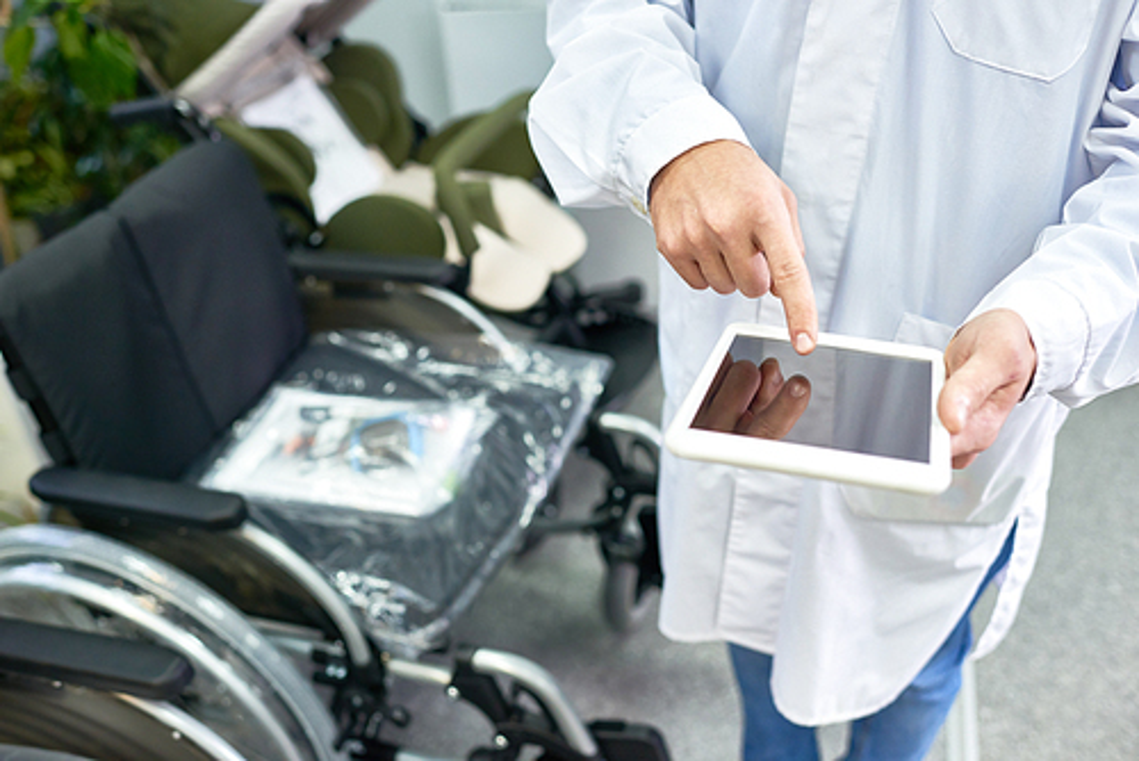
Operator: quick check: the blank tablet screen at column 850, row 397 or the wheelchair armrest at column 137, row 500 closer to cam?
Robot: Weighing the blank tablet screen at column 850, row 397 against the wheelchair armrest at column 137, row 500 for camera distance, the nearer is the blank tablet screen.
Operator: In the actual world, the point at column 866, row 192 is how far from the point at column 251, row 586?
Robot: The segment joining the point at column 866, row 192 and the point at column 251, row 586 has a length of 0.819m.
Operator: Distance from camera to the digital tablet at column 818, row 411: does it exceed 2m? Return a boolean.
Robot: false
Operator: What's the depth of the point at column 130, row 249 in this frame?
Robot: The depth of the point at column 130, row 249 is 1.654m.
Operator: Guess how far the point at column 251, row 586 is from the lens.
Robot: In camera coordinates, the point at column 251, row 586 has a depth of 1.572m.
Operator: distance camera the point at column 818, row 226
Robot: Relative to the camera, the point at column 818, row 226 sits at a depth of 1.182m.
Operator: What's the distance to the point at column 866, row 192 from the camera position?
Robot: From where the picture was taken, the point at column 866, row 192 is about 1.167m away.
